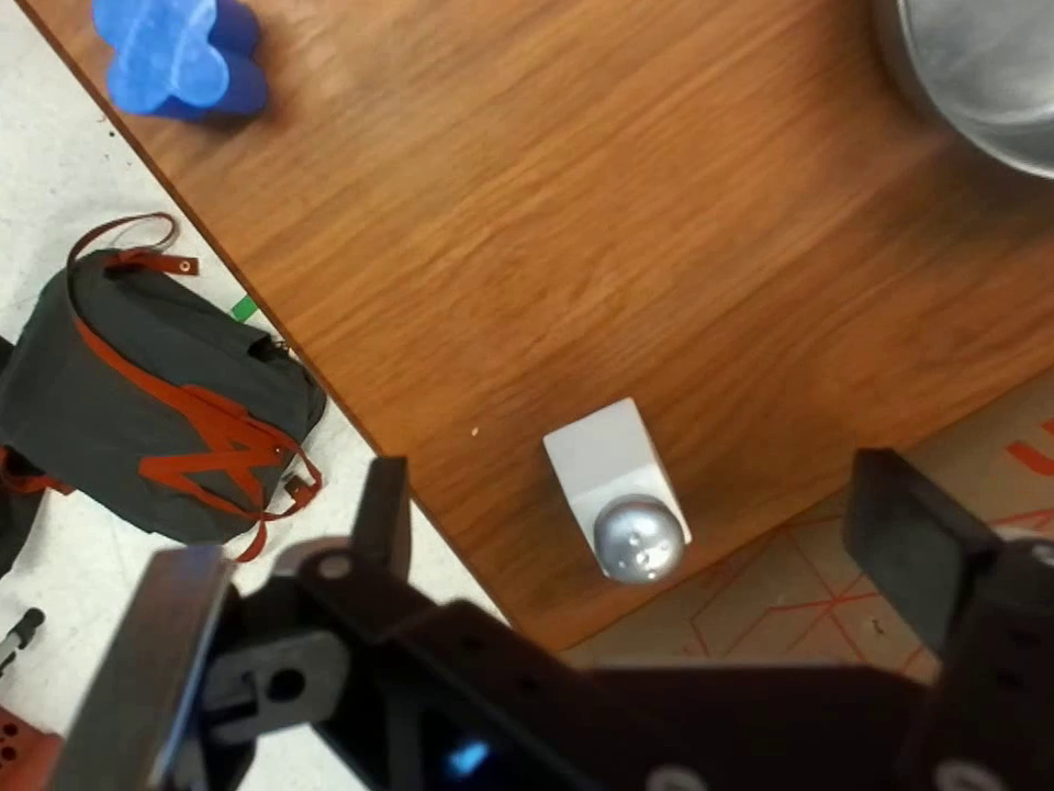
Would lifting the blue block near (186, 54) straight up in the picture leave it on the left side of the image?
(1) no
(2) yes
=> (2) yes
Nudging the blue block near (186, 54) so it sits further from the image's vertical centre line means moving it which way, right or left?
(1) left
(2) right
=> (1) left
